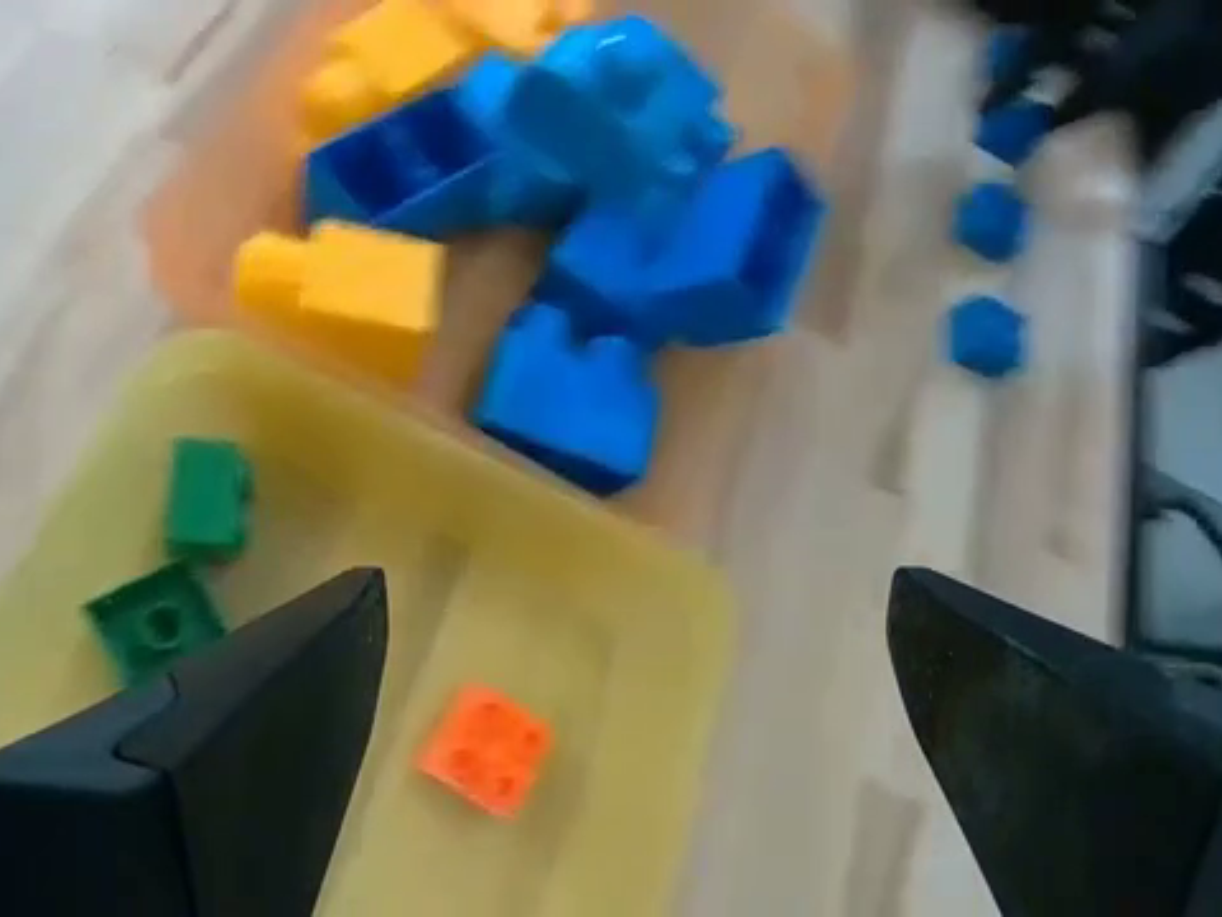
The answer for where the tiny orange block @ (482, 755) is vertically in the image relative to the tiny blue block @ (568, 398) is down.
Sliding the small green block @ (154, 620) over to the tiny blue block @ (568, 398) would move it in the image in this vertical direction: up.
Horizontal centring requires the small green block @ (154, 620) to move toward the right.
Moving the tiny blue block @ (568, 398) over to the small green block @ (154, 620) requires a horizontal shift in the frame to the left.
